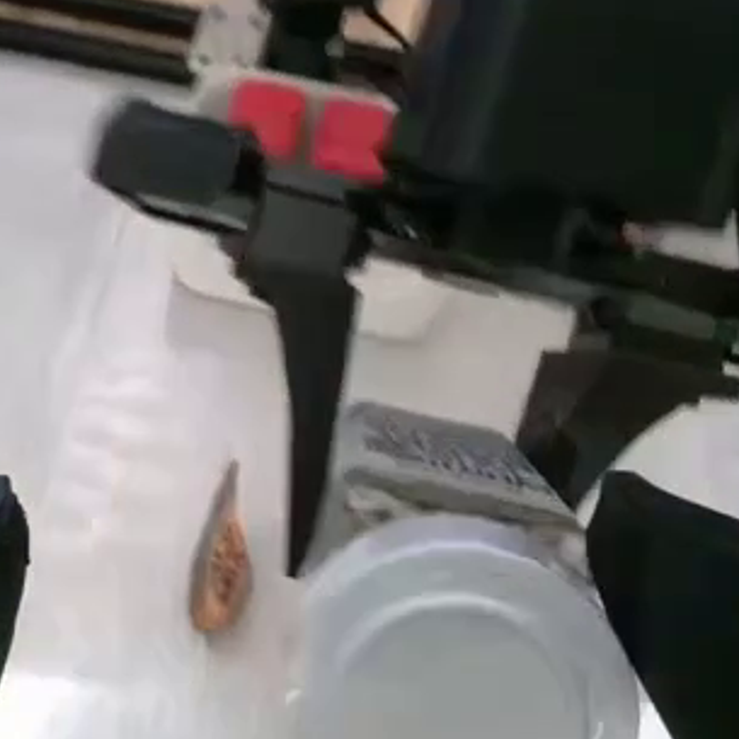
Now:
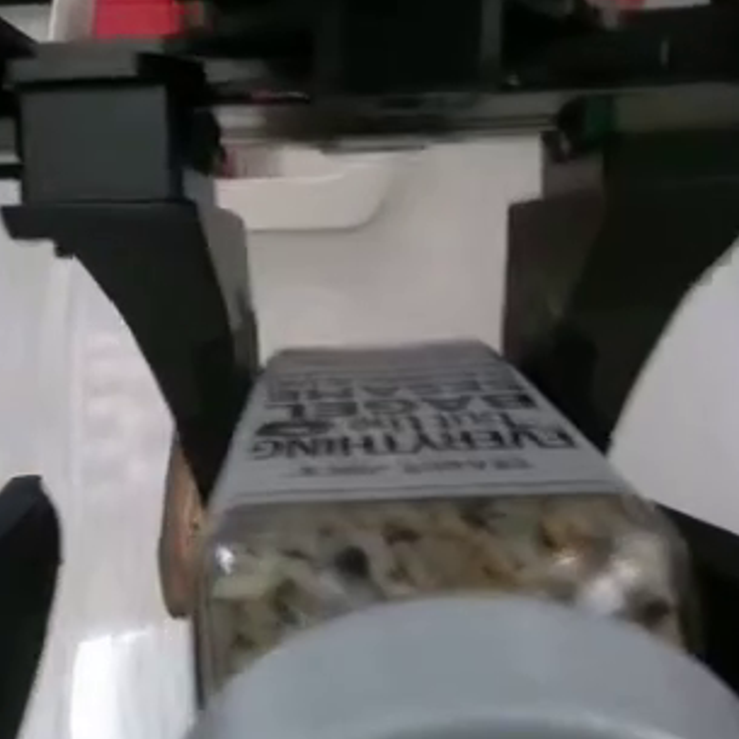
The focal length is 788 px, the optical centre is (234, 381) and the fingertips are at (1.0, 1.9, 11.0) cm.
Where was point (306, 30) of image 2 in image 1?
[451, 205]
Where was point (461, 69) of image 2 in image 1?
[541, 256]
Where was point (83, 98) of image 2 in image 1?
[307, 204]
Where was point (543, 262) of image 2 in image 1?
[557, 392]
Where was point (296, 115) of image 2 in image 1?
[422, 250]
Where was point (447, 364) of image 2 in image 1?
[478, 438]
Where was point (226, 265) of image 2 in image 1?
[353, 330]
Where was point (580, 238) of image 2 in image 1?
[585, 381]
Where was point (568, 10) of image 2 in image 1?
[611, 242]
